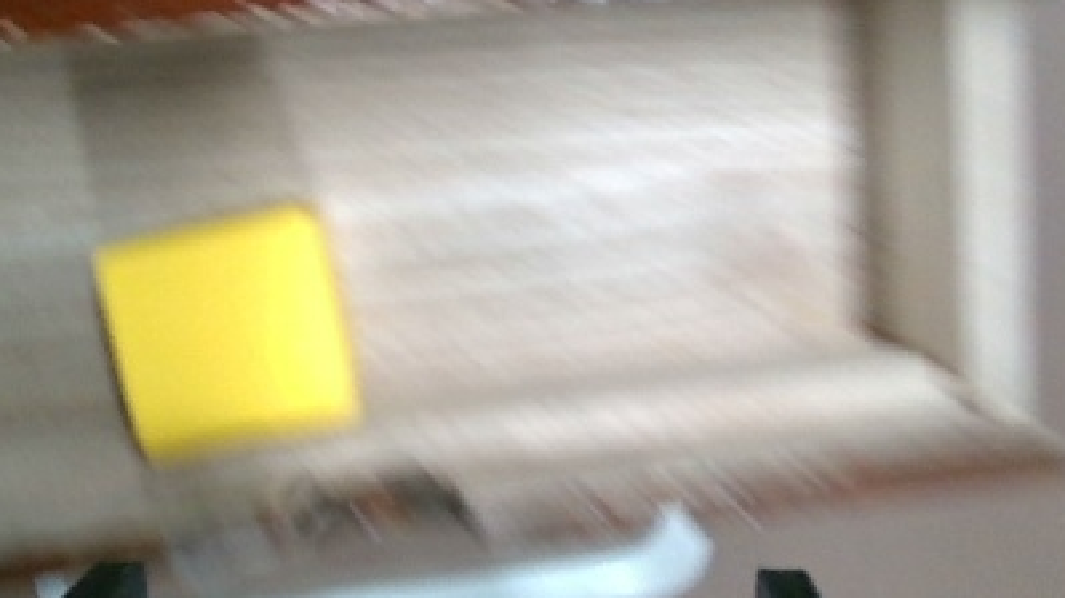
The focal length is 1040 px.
Question: What's the grasp width for the small yellow block?
Answer: 2.3 in

Question: Give me the depth of the small yellow block.
Answer: 10.5 in

